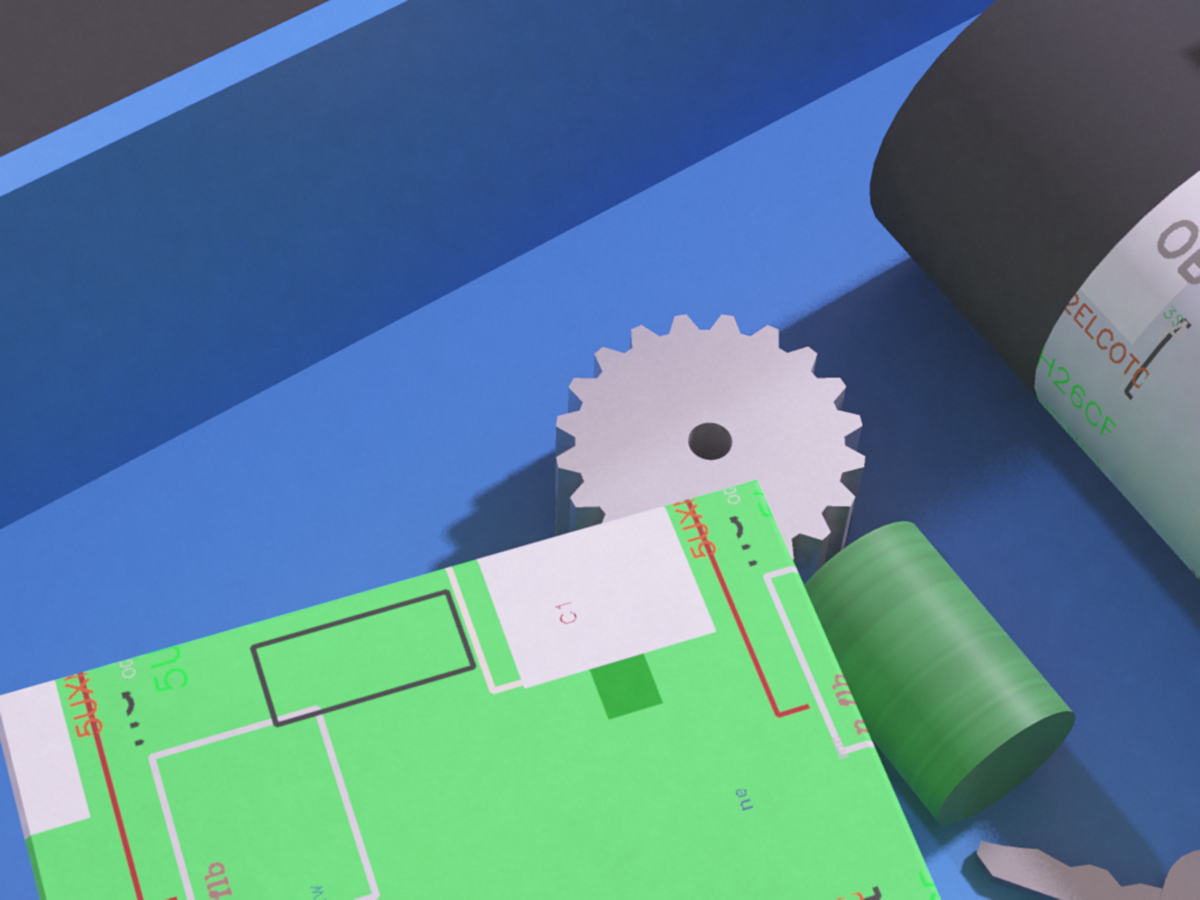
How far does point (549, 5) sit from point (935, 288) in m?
0.085

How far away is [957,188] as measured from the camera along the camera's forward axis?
0.370 metres

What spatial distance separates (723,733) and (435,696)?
0.111 feet

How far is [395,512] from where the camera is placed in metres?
0.387

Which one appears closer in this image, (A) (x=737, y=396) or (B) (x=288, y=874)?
(B) (x=288, y=874)

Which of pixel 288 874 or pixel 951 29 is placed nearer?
pixel 288 874

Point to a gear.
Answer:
[710, 434]

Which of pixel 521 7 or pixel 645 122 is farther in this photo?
pixel 645 122

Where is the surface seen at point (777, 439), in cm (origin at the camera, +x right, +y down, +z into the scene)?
(2.6, -0.2, 37.0)

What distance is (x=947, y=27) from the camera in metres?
0.440

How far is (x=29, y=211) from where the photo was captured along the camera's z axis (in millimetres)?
333

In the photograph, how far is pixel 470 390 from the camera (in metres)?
0.399

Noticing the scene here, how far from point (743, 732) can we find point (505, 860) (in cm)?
3.2

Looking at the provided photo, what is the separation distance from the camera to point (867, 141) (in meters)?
0.427

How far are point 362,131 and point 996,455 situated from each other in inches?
4.34

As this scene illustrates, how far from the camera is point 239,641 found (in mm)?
302

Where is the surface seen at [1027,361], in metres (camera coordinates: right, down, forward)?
(0.062, -0.013, 0.372)

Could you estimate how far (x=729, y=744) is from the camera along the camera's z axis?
297 mm
